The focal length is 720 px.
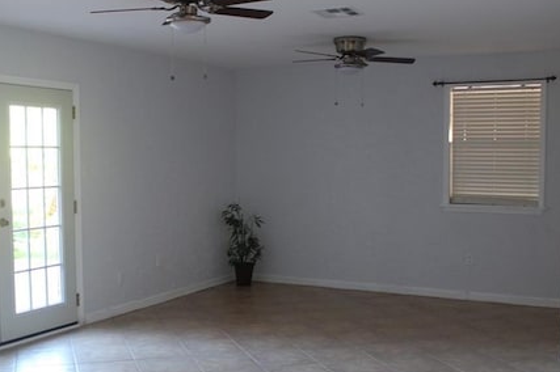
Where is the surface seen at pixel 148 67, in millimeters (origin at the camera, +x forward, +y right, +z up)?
(6920, -1257, 1136)

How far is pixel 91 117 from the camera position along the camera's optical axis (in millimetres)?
6194

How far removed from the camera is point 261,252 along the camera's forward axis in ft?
27.3

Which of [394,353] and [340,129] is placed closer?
[394,353]

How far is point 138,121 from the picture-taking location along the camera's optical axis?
22.3 feet

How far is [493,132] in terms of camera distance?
24.0 ft

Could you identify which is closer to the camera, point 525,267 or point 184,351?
point 184,351

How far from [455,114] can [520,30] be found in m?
1.54

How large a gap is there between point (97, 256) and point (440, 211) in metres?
3.49

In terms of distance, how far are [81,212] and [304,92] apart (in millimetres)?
3057

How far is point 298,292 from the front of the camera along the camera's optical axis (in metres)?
7.66

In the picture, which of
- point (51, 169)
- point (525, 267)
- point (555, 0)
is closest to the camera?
point (555, 0)

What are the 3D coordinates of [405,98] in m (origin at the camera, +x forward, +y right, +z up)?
(7.61, 1.29, 0.89)

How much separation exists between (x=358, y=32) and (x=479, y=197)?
96.6 inches

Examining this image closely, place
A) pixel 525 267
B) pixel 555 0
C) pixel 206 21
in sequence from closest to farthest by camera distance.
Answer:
pixel 206 21, pixel 555 0, pixel 525 267

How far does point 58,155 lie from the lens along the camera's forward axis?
5.88m

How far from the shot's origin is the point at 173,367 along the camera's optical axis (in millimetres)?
4934

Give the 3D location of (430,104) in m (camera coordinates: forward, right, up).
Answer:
(7.52, 1.52, 0.83)

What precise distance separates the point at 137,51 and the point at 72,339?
8.98 ft

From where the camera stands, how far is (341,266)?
797 centimetres

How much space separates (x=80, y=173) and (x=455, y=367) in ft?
11.1

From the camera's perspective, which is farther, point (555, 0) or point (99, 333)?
point (99, 333)

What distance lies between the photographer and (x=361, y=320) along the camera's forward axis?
643 centimetres
